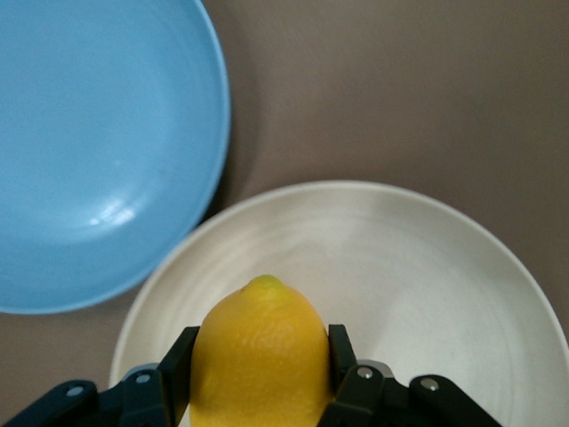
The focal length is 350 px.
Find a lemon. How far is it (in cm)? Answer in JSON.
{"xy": [261, 353], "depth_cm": 12.1}
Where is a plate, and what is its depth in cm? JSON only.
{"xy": [116, 88], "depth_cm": 18.1}
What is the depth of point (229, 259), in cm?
17.5
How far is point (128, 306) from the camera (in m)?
0.190
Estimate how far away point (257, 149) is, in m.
0.187
